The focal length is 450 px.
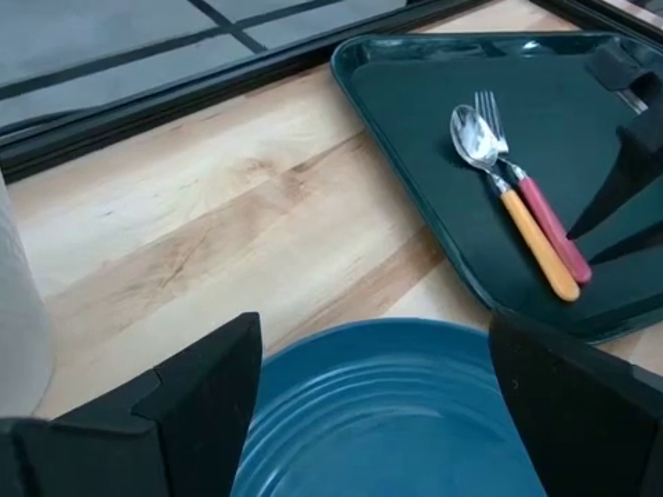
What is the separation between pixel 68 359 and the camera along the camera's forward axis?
23.7 cm

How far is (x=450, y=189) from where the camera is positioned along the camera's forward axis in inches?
14.53

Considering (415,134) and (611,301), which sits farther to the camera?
(415,134)

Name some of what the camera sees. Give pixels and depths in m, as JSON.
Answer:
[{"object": "orange-handled spoon", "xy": [535, 238], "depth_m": 0.339}]

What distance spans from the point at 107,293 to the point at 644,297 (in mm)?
373

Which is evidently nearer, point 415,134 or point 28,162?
point 28,162

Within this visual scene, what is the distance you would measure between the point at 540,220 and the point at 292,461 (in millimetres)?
267

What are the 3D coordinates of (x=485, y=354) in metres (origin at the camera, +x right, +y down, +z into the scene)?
(0.087, 0.059, 0.249)

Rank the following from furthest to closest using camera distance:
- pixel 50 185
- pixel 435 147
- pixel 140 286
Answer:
pixel 435 147 → pixel 50 185 → pixel 140 286

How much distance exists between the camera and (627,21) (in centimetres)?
63.0

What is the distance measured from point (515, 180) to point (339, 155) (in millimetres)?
155

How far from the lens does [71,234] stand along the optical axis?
0.936 feet

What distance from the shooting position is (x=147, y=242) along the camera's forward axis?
0.291 m

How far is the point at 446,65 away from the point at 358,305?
337 mm

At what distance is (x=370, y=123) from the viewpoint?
382 millimetres

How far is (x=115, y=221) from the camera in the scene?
0.297 m

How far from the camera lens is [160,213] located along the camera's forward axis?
307 mm

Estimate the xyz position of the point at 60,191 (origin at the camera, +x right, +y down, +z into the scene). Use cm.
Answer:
(-18.5, -3.9, 30.5)
